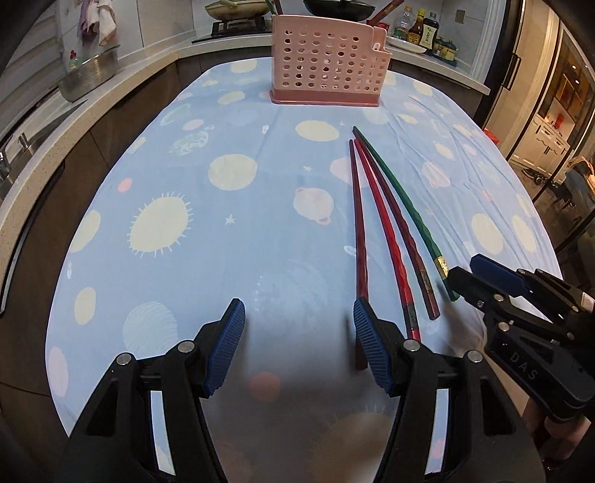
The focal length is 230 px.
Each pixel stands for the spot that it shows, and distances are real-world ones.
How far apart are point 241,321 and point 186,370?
0.056 metres

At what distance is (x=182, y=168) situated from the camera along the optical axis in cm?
21.3

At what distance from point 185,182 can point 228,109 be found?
15.9cm

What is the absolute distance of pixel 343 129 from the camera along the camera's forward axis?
0.875 feet

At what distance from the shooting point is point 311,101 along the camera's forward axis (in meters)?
0.305

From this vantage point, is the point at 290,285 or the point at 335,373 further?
the point at 290,285

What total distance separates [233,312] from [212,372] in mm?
40

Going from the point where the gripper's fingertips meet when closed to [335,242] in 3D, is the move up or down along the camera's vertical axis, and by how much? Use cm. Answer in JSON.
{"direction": "up", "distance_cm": 3.4}

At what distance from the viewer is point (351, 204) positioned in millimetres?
196

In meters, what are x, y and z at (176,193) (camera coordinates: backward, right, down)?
(-0.194, -0.116, -0.046)

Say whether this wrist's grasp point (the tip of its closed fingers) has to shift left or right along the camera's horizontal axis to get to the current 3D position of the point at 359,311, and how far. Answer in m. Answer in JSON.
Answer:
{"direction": "right", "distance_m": 0.032}

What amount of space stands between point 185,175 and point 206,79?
1.127 ft

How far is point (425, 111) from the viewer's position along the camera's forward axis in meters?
0.348

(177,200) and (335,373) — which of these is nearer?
(335,373)

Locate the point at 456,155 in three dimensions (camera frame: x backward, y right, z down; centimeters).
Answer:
(-26.9, 24.1, -13.0)

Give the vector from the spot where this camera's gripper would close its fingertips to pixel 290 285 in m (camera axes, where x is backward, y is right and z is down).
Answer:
(-0.023, -0.005, -0.005)

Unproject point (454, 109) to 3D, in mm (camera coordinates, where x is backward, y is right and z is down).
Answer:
(-411, 404, -340)

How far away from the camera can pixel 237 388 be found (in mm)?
114

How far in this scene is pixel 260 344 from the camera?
13.0 cm

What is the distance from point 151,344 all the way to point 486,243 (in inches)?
12.49

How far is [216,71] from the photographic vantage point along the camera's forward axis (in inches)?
15.85

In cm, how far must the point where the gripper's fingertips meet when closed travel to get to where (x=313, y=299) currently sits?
2.1

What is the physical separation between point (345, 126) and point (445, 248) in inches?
7.80

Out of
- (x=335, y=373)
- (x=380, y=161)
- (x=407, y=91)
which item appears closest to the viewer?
(x=335, y=373)

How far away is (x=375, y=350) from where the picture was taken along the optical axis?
83 millimetres

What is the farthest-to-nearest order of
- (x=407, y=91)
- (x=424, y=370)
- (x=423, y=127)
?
(x=407, y=91)
(x=423, y=127)
(x=424, y=370)

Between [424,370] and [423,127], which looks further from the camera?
[423,127]
